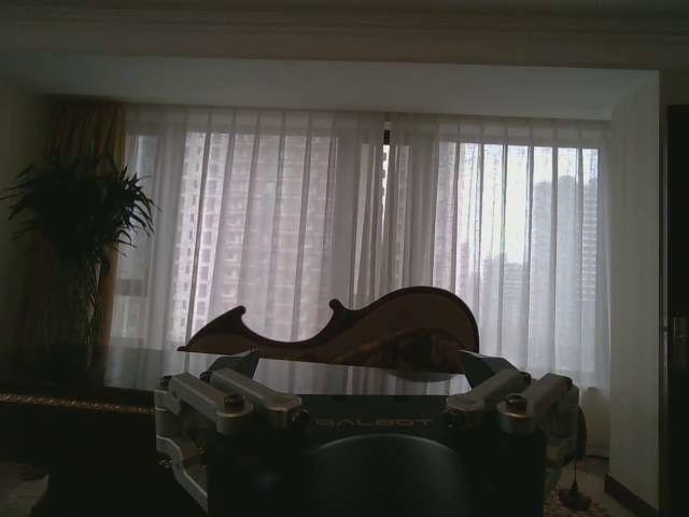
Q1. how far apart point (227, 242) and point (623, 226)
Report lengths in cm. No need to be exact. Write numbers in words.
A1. Two hundred forty-three centimetres

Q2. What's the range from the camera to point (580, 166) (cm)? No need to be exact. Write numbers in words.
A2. Two hundred eighty-eight centimetres

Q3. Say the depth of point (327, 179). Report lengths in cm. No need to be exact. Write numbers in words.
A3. Two hundred ninety-eight centimetres

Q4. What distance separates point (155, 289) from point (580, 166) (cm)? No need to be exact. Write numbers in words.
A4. Three hundred ten centimetres

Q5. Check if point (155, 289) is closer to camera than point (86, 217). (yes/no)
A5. No

